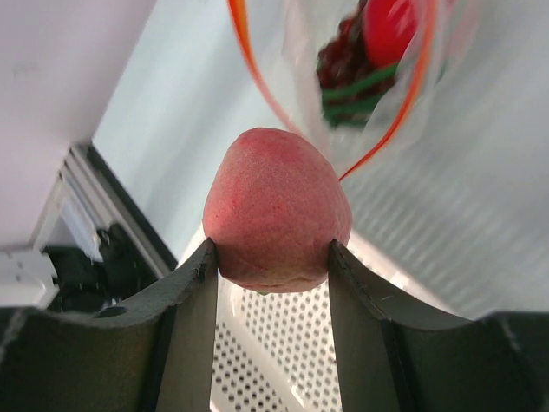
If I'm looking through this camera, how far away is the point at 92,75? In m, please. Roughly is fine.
0.61 meters, roughly.

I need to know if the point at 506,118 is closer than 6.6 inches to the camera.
no

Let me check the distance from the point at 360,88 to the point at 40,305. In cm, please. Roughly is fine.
Roughly 44 centimeters in a straight line.

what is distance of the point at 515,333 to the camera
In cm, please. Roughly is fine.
3 centimeters from the camera.

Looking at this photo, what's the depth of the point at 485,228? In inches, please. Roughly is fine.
Close to 12 inches.

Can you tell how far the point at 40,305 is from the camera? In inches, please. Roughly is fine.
Its depth is about 16 inches.

